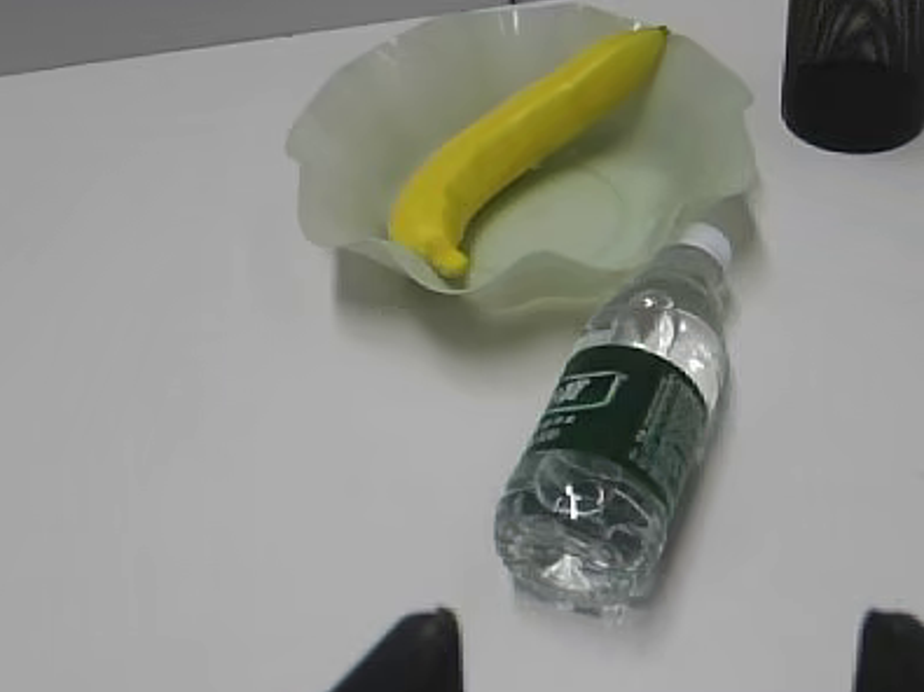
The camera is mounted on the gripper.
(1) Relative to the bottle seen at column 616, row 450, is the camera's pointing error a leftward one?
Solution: yes
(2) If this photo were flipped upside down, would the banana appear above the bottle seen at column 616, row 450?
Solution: no
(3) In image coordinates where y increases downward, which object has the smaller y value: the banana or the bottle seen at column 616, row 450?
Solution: the banana
